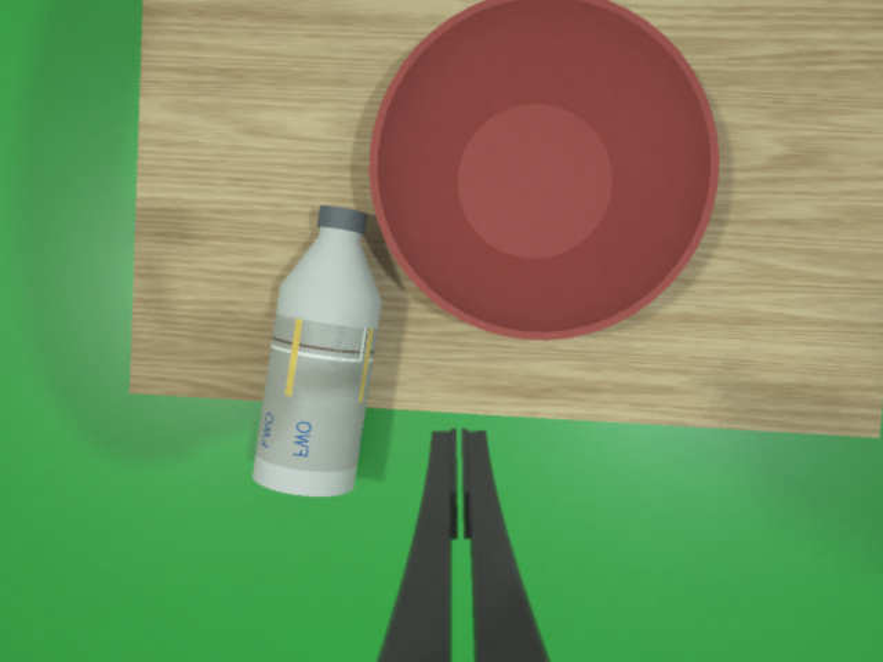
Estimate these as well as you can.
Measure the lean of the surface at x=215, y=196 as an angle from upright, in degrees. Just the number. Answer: 90
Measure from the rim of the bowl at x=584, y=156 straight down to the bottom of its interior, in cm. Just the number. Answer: 5
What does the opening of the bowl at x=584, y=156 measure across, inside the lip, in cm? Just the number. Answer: 19
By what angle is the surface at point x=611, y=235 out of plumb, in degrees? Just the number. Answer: 46
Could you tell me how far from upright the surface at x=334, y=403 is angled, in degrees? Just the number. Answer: 58
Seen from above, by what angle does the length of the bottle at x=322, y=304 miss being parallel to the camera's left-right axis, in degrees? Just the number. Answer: 81
